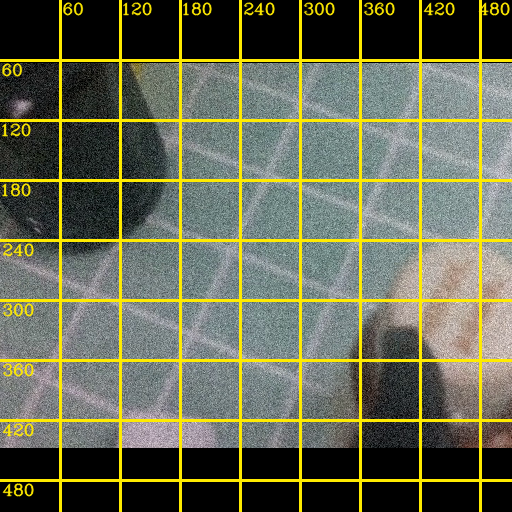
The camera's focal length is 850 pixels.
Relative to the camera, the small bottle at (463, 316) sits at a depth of 0.18 m.
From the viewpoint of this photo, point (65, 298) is 0.37 m away.
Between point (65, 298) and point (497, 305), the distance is 0.23 m.
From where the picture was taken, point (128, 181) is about 0.35 m away.
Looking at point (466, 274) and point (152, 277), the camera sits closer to point (466, 274).
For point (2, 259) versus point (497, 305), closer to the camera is point (497, 305).
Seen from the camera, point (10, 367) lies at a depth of 0.36 m.
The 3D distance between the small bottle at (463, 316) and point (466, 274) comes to 0.01 m.
